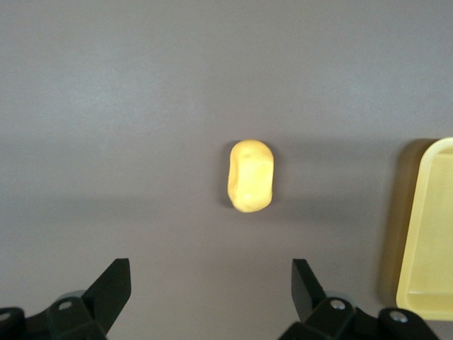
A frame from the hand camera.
(1) how far is the yellow potato off the gripper centerline, left or right? [cm]
Solution: 3.6 centimetres to the right.
(2) How far is it, along the gripper's heading, from the fingertips to the yellow potato? [cm]
Solution: Approx. 16.1 centimetres.
(3) how far is the yellow potato off the gripper line vertically in the hand cam
[cm]
Solution: 4.4 centimetres up.
